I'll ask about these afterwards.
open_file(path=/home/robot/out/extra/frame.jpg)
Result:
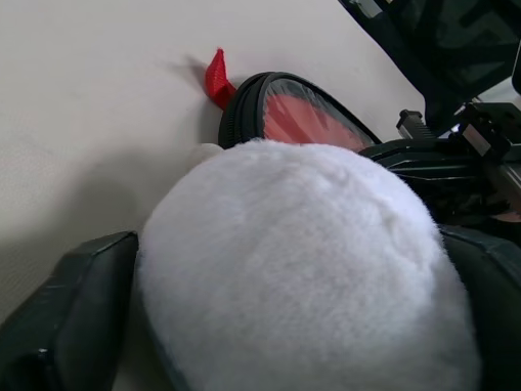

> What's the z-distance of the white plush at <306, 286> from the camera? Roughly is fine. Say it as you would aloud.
seventy millimetres
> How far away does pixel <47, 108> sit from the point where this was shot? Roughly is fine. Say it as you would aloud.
one hundred twenty millimetres
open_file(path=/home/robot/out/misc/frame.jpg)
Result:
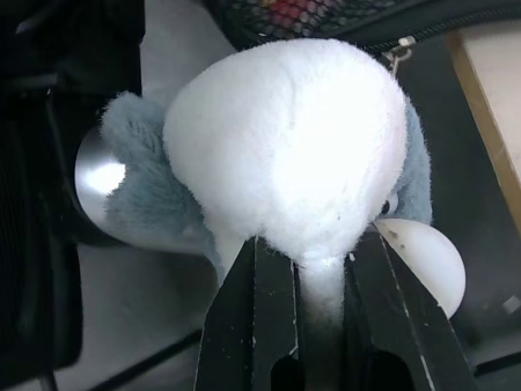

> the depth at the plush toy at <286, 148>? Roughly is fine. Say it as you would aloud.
seventy-five millimetres
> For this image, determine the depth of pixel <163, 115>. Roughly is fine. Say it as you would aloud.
one hundred one millimetres
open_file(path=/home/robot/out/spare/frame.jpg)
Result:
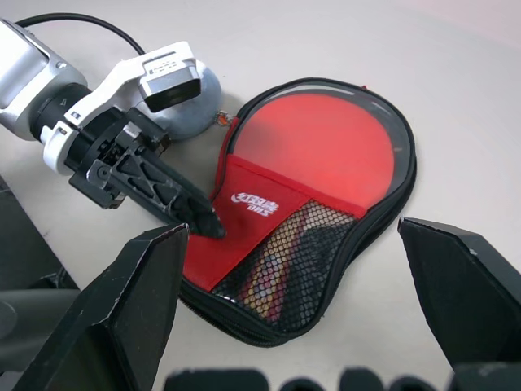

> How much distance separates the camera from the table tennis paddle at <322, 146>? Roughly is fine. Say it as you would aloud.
three hundred seven millimetres
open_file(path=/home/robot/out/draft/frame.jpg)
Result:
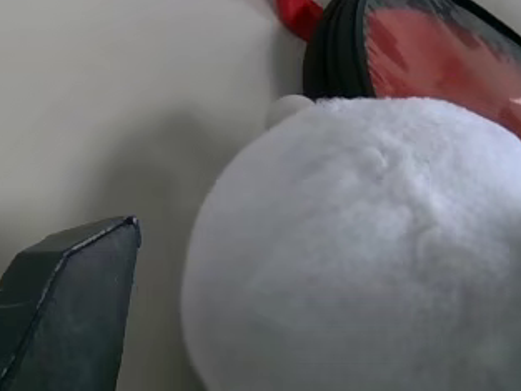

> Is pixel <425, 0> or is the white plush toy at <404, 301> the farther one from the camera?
pixel <425, 0>
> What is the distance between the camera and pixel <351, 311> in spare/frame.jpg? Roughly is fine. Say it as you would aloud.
two hundred twenty-five millimetres
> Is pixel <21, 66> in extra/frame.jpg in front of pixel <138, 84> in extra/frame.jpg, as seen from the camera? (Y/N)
Y
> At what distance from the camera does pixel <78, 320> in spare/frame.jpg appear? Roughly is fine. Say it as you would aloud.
fifty-seven millimetres
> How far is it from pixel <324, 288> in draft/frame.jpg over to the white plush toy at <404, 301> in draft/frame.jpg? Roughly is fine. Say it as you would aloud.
twelve millimetres
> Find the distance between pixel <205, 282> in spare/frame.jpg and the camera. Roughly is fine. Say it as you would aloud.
two hundred twenty-five millimetres
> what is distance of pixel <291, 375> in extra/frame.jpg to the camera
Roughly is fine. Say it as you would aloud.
sixty-seven millimetres
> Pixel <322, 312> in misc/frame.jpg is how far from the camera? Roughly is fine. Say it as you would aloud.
seventy-six millimetres
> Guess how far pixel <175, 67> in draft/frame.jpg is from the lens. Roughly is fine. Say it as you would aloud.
one hundred eighty millimetres
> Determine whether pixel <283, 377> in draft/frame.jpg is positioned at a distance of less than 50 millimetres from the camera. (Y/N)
N
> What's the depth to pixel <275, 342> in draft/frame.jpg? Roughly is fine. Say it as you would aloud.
ninety-six millimetres
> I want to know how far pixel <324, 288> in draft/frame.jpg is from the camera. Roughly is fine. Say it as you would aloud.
ninety-five millimetres
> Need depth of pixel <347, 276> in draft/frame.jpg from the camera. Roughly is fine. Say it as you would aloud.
ninety-four millimetres
